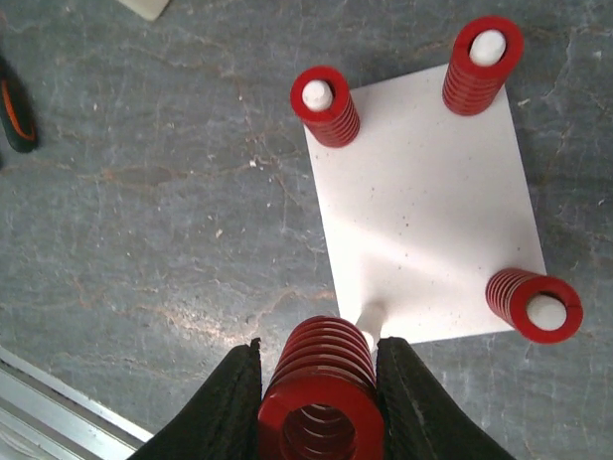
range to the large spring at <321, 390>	3 inches
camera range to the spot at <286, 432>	3 inches
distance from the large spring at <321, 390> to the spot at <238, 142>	9 inches
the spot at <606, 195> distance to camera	9 inches
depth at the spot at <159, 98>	11 inches
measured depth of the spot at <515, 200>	9 inches
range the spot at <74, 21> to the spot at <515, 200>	14 inches
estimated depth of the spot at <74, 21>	12 inches
